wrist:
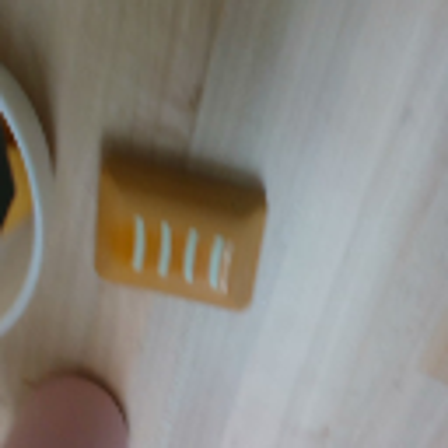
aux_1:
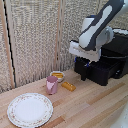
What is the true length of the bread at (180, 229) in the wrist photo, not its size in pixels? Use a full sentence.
The physical length of the bread at (180, 229) in the wrist photo comes to roughly 87 mm.
